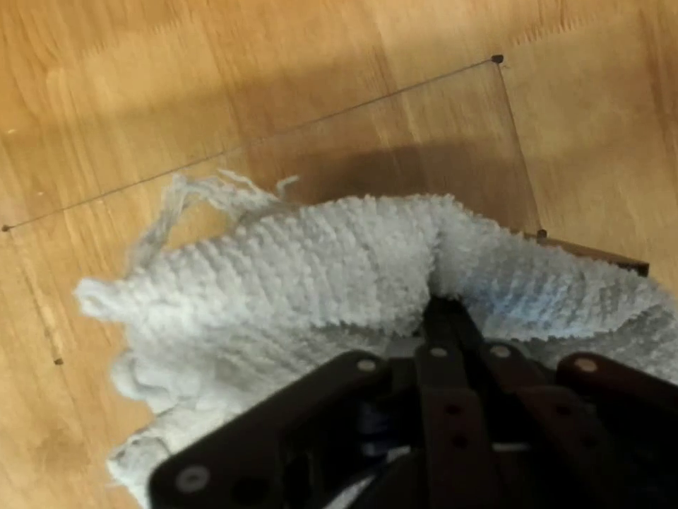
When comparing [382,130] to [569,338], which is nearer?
[569,338]

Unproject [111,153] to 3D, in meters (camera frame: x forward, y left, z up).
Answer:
(0.307, 0.134, 0.060)

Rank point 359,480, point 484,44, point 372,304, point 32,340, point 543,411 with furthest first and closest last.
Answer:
point 32,340
point 484,44
point 372,304
point 359,480
point 543,411

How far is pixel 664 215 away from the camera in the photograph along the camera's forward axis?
0.292 m

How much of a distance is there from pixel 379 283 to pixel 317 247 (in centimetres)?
2.2

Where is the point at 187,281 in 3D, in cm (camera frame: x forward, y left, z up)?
(15.1, 4.4, -0.8)

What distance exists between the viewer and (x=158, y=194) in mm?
308

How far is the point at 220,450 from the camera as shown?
0.092 metres

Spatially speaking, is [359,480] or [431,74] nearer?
[359,480]

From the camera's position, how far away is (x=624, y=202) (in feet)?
0.960

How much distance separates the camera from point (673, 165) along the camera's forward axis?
288mm

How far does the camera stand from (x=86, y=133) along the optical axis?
1.005 feet

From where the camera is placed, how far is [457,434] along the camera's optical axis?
0.295 ft

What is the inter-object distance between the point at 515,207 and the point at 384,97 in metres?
0.097

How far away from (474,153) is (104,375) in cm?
26.2

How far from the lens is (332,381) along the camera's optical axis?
113 millimetres

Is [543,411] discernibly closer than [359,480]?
Yes

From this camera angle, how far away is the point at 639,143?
0.946 ft

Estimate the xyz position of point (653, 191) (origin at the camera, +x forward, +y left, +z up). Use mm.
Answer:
(291, -177, 35)

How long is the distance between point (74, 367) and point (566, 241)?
30.7 centimetres

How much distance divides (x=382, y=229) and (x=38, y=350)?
26.9cm

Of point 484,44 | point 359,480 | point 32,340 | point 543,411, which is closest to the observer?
point 543,411

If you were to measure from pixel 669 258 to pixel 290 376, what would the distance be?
251 mm
